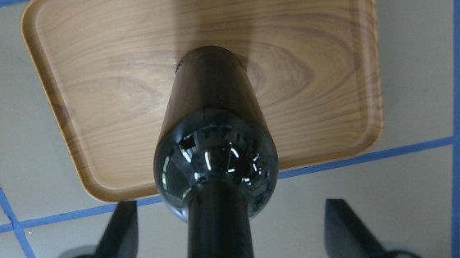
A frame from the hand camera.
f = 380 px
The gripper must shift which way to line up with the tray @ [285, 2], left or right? right
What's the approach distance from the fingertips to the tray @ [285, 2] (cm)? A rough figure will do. around 19 cm
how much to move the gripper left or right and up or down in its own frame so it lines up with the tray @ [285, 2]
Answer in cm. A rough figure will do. 6 cm to the right / 11 cm up
